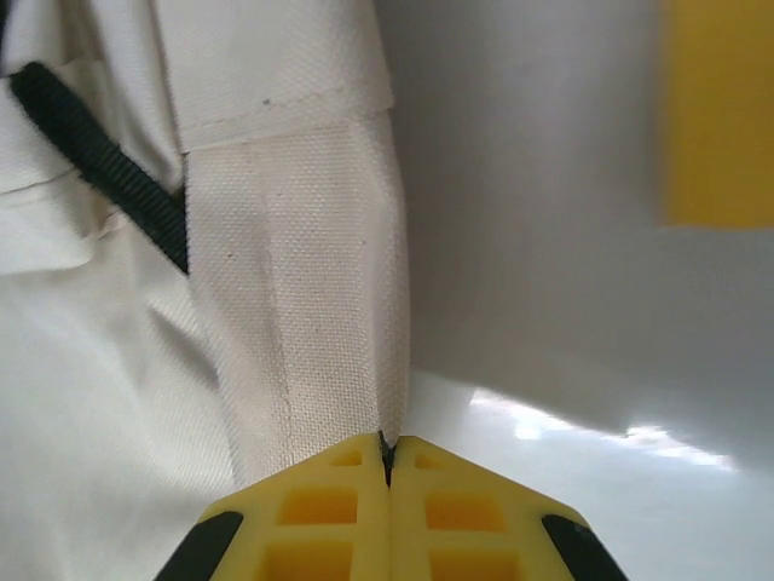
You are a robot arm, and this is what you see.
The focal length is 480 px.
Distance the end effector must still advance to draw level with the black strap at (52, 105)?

Around 1.3in

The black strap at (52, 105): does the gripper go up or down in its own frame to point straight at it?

Up

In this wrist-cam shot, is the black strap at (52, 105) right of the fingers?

Nope

